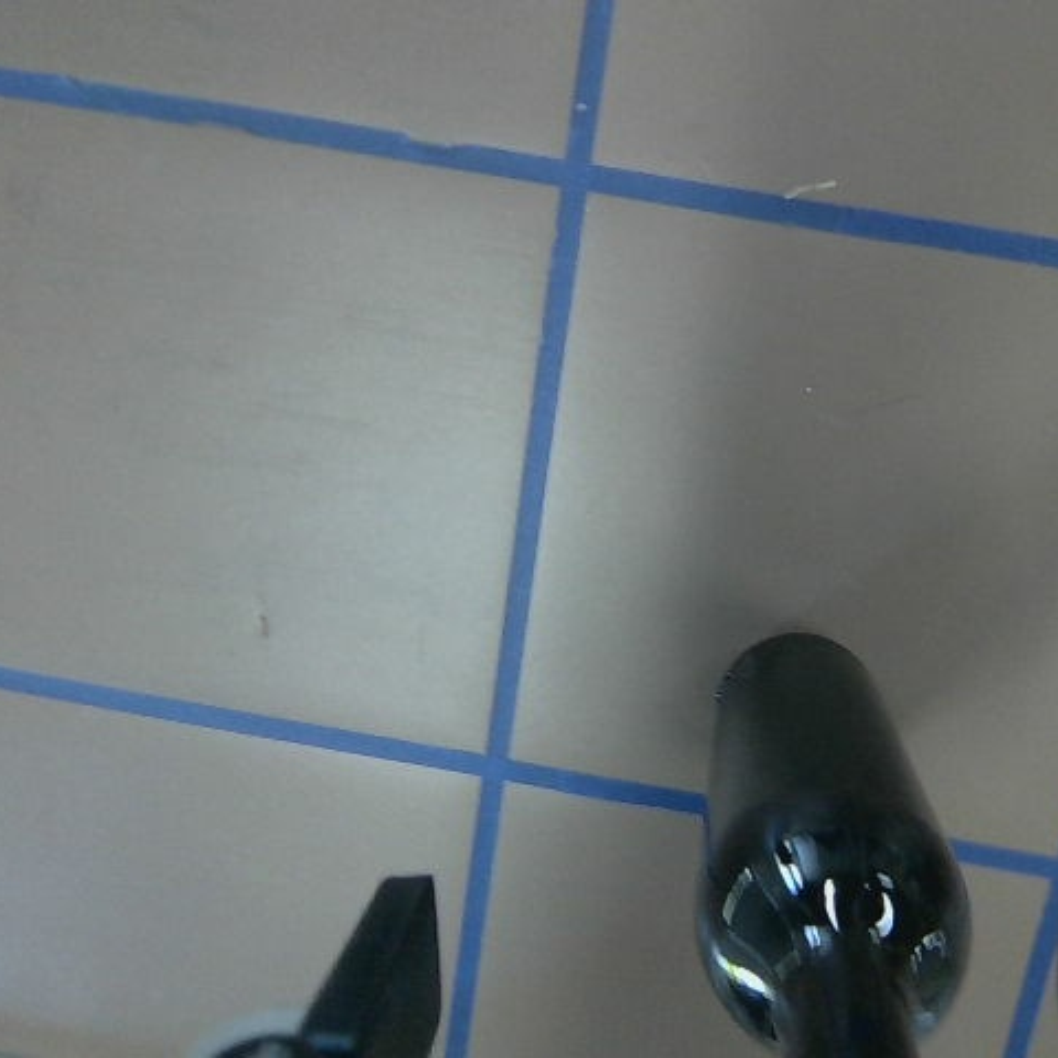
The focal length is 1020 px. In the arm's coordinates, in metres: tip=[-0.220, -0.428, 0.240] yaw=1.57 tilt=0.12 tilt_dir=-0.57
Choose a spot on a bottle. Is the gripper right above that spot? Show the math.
Bottle: pixel (823, 862)
Spot straight below the gripper: (733, 550)
Gap right in the picture ≈ 0.022 m
Gap up in the picture ≈ -0.045 m
Picture right, in the arm's axes = (cos(yaw), sin(yaw)) = (cos(1.57), sin(1.57)) = (0.001, 1.000)
Picture up, in the arm's axes = (-sin(yaw), cos(yaw)) = (-1.000, 0.001)
Move = gap right × picture right + gap up × picture up = 0.022 × (0.001, 1.000) + (-0.045) × (-1.000, 0.001) = (0.045, 0.022) m
Goal = tip + move = (-0.220, -0.428) + (0.045, 0.022) = (-0.175, -0.406) m
Distance to move = √(0.045² + 0.022²) = 0.050 m
Lined up (within 0.02 m)? 0.050 ≥ 0.02, so no
